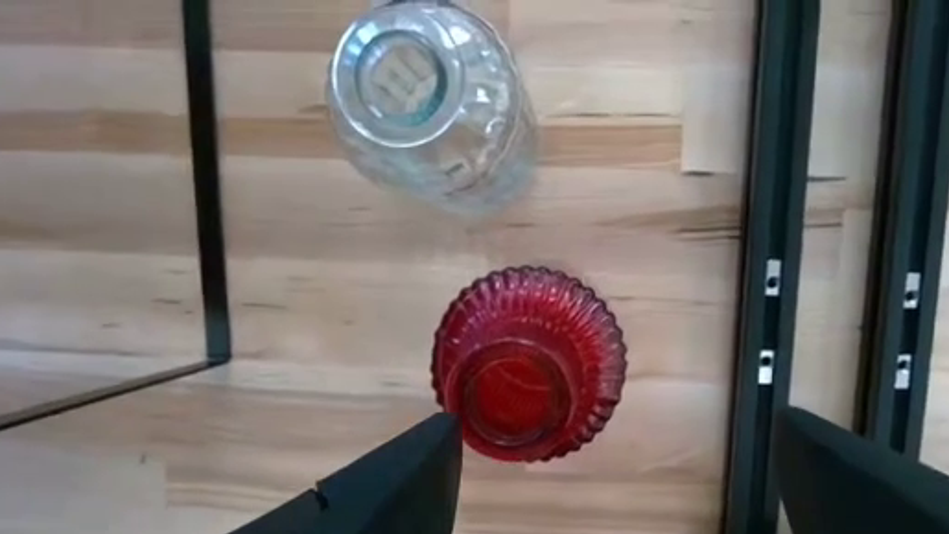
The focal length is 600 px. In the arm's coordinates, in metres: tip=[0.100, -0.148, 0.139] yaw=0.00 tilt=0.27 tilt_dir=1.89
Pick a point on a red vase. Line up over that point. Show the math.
Red vase: at (527, 363)
Where the gripper would land: (619, 384)
Offset right in the image ≈ -0.022 m
Offset up in the image ≈ 0.007 m
Image right, in the arm's axes = (cos(yaw), sin(yaw)) = (cos(0.00), sin(0.00)) = (1.000, 0.000)
Image up, in the arm's axes = (-sin(yaw), cos(yaw)) = (0.000, 1.000)
Move = offset right · image right + offset up · image up = -0.022 · (1.000, 0.000) + 0.007 · (0.000, 1.000) = (-0.022, 0.007) m
Goal = tip + move = (0.100, -0.148) + (-0.022, 0.007) = (0.078, -0.141) m
Distance to move = √((-0.022)² + 0.007²) = 0.023 m
Lined up to begin with (within 0.02 m)? 0.023 ≥ 0.02, so no
